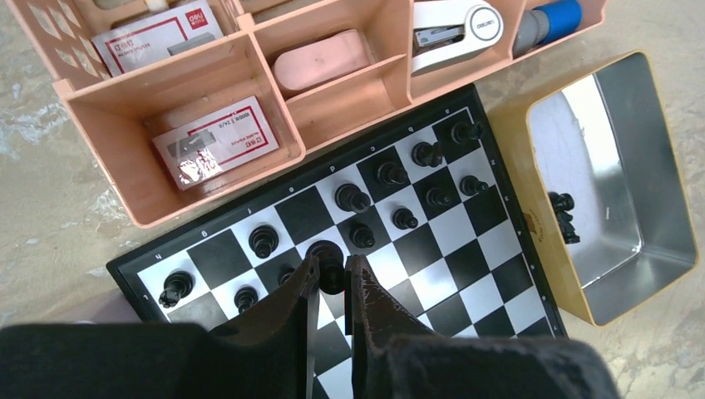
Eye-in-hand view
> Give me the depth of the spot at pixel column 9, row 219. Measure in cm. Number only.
21.9
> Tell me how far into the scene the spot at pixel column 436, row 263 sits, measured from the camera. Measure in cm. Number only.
27.4
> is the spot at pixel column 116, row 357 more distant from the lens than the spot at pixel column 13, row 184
No
